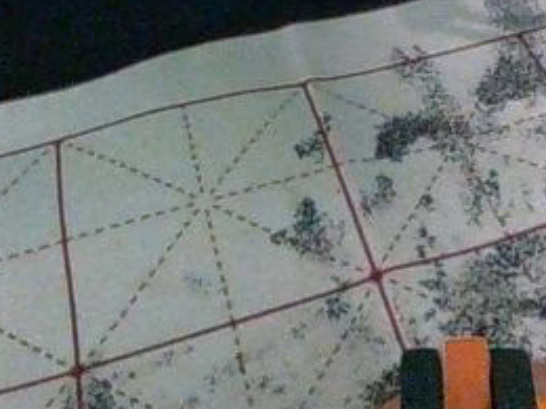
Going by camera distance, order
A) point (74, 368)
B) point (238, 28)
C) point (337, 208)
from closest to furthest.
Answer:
point (74, 368) → point (337, 208) → point (238, 28)

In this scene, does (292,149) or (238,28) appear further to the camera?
(238,28)

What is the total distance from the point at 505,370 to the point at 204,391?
0.444 feet

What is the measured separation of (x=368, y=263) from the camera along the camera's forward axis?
11.24 inches

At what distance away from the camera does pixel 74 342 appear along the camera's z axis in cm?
28.7

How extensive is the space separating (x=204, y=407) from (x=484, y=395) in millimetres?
130

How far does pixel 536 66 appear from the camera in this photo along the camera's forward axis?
0.334 metres

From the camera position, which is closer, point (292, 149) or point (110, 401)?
point (110, 401)

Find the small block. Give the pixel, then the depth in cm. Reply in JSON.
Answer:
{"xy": [467, 380], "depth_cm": 15.3}

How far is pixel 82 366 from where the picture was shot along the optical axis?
0.920 feet

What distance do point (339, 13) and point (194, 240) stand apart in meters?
0.132

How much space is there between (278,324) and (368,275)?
0.110 feet

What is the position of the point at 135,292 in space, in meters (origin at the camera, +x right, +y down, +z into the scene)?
(-0.044, 0.029, 0.294)

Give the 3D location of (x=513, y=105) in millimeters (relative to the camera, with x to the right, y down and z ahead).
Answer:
(97, -39, 322)

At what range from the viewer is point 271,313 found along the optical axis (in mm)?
281

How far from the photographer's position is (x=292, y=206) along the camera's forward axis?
0.306 metres

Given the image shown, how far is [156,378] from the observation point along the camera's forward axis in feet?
0.896

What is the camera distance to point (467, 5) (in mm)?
364
